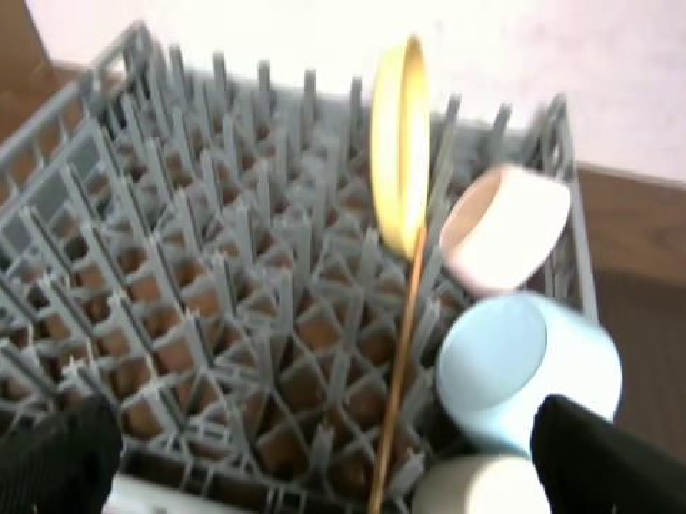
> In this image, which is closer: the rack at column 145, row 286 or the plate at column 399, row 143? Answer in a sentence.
The plate is nearer.
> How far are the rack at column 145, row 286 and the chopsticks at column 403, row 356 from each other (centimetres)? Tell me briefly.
Straight line: 23.6cm.
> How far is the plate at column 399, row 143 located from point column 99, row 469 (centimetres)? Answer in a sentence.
I'd say 28.5cm.
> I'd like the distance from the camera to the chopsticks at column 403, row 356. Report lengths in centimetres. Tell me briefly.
About 36.9cm.
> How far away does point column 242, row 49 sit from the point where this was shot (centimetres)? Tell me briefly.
Estimated at 55.4cm.
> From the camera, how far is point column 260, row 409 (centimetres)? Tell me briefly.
34.8cm.
